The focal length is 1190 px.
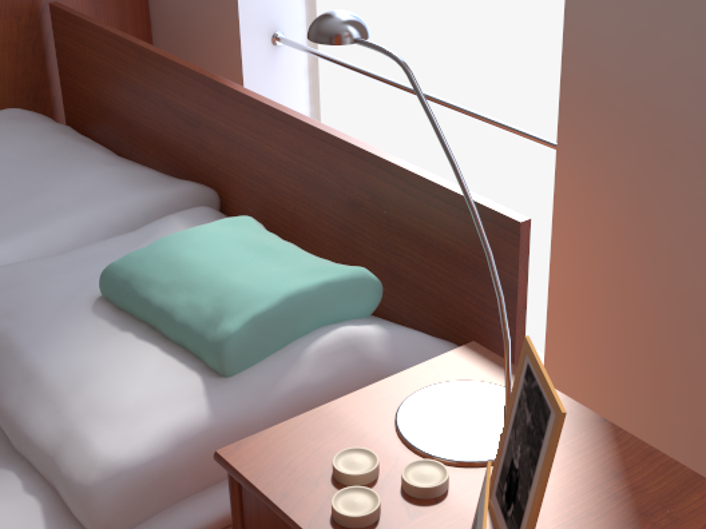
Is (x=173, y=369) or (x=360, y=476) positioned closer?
(x=360, y=476)

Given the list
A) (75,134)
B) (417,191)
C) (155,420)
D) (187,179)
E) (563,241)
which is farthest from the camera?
(75,134)

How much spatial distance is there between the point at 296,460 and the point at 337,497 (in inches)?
3.8

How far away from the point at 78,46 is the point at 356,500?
5.07 feet

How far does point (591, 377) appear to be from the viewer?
1.83 metres

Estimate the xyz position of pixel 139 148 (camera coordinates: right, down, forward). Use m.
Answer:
(-0.42, -0.23, 2.35)

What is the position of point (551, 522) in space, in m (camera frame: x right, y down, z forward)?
(0.20, 0.26, 1.16)

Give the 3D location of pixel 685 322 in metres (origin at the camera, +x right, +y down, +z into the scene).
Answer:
(0.46, 0.08, 1.64)

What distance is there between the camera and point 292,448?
4.22 ft

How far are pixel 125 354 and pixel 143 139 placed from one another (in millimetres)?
872

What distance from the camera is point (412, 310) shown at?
173cm

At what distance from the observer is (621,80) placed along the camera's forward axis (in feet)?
5.29

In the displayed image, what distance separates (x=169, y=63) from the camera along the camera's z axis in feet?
7.01

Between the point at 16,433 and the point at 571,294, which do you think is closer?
the point at 16,433

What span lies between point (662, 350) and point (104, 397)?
0.79m

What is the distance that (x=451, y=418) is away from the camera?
1316 mm

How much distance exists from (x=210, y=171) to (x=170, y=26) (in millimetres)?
648

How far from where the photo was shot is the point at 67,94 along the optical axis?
257cm

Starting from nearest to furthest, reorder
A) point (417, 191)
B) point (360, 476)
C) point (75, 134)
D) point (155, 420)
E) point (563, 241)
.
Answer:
point (360, 476), point (155, 420), point (417, 191), point (563, 241), point (75, 134)

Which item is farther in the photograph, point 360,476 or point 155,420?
point 155,420

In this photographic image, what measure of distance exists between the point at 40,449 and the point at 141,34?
150 cm

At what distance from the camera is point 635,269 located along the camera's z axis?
169 centimetres

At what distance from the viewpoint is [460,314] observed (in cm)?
164
